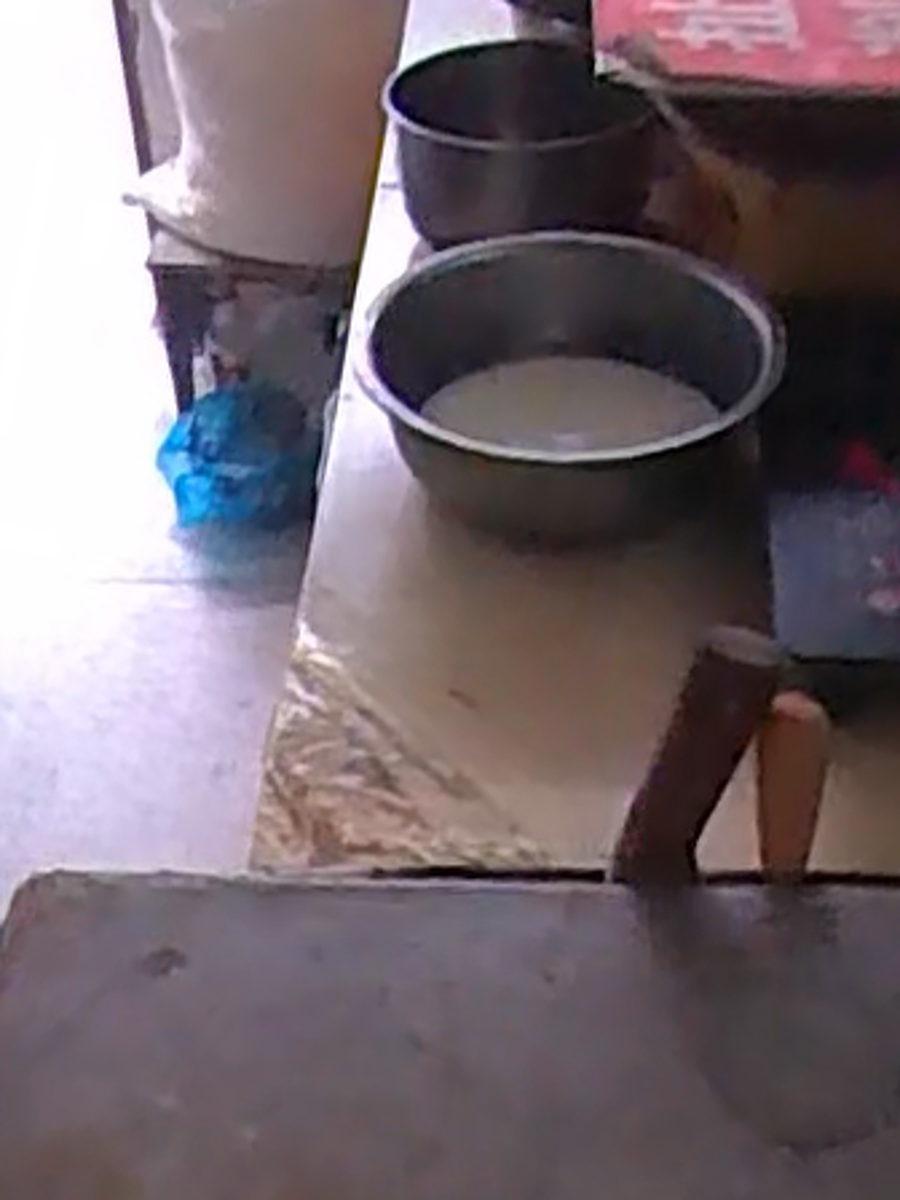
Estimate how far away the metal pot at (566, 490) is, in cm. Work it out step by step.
Edges: (350, 366), (785, 366)
Real span ≈ 22.0 cm
Span in pixels = 785 - 350 = 435 px
Focal length ≈ 1710 px
Depth = focal length × real span / span in pixels = 1710 × 22.0 / 435 = 86.5 cm
